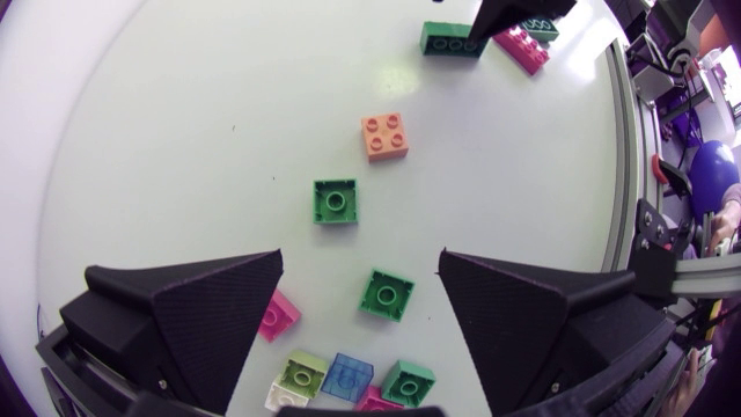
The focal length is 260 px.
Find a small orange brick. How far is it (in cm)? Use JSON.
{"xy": [384, 134], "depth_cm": 19.5}
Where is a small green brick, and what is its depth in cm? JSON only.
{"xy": [336, 192], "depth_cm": 18.5}
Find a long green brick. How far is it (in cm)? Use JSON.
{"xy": [444, 38], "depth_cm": 20.9}
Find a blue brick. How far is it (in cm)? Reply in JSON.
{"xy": [349, 378], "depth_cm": 16.4}
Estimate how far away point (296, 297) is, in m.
0.19
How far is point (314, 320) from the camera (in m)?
0.19
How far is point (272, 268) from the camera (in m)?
0.10
